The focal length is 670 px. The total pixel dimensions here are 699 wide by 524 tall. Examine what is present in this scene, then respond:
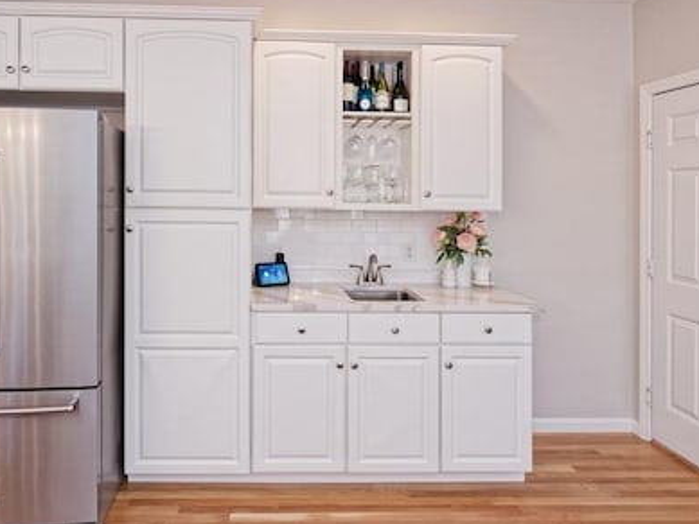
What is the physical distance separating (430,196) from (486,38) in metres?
0.87

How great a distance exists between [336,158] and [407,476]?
1619 millimetres

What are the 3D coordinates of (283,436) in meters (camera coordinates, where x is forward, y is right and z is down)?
(3.24, -0.33, 0.84)

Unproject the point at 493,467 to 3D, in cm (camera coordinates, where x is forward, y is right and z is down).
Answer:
(340, 68, 99)

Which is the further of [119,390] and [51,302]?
[119,390]

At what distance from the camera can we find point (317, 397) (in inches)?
128

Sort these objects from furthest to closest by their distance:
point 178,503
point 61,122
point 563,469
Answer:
1. point 563,469
2. point 178,503
3. point 61,122

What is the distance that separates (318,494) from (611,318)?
2.13 metres

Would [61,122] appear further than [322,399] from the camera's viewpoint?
No

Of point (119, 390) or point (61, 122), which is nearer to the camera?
point (61, 122)

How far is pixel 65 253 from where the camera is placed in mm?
2604

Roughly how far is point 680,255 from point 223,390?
2.51 m

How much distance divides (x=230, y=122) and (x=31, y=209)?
100cm

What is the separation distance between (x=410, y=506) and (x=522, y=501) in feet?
1.74

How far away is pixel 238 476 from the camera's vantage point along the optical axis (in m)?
3.23

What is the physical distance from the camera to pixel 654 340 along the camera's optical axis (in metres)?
4.08

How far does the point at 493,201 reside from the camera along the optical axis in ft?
12.1

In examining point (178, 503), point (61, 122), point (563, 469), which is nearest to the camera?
point (61, 122)

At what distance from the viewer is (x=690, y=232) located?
12.2 feet

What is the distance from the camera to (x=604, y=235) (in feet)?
13.9

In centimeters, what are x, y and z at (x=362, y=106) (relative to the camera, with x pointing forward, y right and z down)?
(362, 6, -84)

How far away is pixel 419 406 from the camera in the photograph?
10.9ft

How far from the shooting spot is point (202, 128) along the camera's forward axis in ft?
10.1
